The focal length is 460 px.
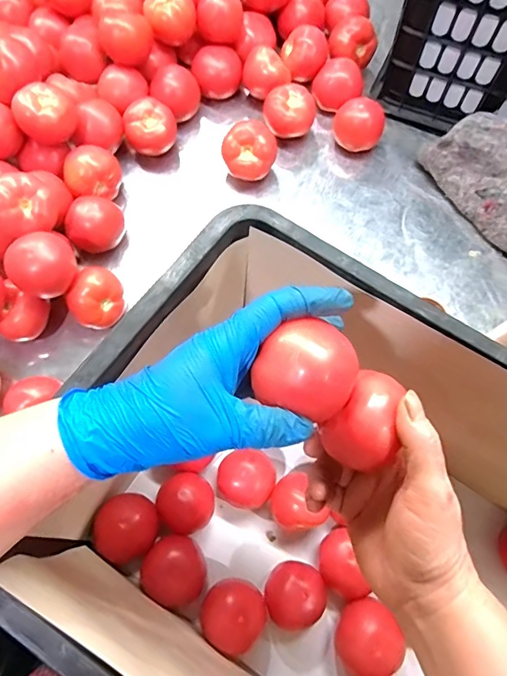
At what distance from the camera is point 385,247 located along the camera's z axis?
666 millimetres

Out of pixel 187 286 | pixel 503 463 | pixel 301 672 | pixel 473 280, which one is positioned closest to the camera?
pixel 187 286

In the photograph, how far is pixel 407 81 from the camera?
0.690 m

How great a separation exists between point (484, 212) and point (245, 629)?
60.6 cm

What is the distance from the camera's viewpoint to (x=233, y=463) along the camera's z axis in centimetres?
50.4

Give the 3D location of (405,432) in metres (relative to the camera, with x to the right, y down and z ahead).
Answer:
(0.089, 0.055, 0.270)

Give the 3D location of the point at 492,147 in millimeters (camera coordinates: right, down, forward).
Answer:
(331, -264, 638)

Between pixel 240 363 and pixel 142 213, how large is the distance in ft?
1.776

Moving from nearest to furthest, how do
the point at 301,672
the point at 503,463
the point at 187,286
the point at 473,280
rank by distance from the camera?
1. the point at 187,286
2. the point at 301,672
3. the point at 503,463
4. the point at 473,280

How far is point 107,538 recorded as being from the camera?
0.451 m

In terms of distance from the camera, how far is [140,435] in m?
0.250

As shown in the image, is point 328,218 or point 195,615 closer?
point 195,615

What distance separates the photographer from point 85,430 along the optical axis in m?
0.247

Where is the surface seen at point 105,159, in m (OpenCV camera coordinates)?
(-0.200, -0.240, 0.622)

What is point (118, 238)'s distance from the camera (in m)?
0.634

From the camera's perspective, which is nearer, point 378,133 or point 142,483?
point 142,483

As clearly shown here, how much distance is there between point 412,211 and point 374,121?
140 mm

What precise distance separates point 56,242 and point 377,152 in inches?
19.17

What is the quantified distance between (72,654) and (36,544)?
0.127 metres

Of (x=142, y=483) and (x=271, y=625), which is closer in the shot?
(x=271, y=625)

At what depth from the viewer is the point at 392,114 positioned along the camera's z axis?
2.398 feet

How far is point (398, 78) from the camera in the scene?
0.694 m

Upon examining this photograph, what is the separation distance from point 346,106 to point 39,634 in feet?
2.307
